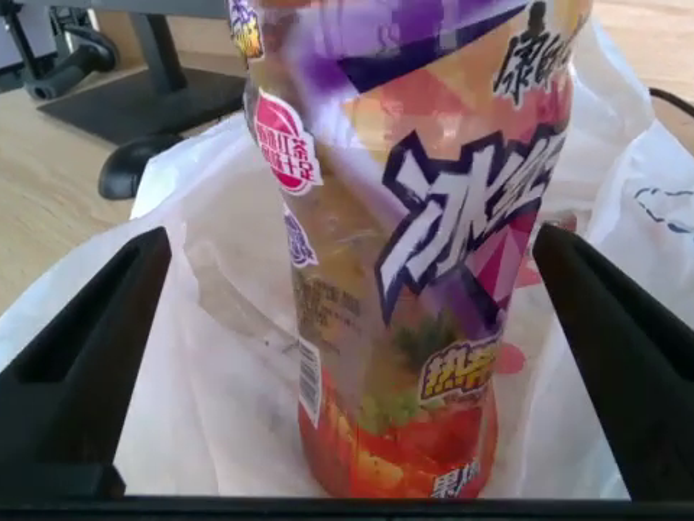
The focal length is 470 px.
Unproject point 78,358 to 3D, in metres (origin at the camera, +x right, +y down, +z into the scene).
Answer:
(-0.044, 0.016, 0.075)

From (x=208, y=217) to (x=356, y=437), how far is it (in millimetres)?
109

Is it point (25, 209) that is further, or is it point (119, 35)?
point (119, 35)

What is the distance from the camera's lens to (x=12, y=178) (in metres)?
0.396

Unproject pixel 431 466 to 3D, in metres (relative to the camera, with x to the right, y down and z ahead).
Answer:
(0.020, 0.051, 0.116)

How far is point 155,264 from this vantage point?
0.362ft

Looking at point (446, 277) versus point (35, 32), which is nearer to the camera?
point (446, 277)

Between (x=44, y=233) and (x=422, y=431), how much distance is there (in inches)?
12.17

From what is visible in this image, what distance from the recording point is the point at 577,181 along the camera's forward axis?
0.242 m

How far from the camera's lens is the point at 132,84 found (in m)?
0.549

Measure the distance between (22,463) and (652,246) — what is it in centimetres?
18.3

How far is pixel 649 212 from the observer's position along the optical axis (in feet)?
0.602

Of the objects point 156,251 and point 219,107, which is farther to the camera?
point 219,107

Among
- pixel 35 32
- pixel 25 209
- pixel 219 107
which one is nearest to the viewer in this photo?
pixel 25 209

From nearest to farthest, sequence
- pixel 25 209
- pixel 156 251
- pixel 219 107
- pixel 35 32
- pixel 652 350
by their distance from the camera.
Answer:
pixel 652 350, pixel 156 251, pixel 25 209, pixel 219 107, pixel 35 32

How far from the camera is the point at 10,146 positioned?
1.503 ft

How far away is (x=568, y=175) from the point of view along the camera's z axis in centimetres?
24.7

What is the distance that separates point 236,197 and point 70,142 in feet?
1.165

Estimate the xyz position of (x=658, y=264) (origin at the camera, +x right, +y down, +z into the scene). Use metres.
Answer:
(0.102, 0.001, 0.160)

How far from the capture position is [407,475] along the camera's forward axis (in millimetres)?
117

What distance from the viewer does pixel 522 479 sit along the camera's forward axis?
0.461 feet

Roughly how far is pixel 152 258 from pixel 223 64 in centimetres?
55.0

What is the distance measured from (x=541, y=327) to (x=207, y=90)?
43.2cm
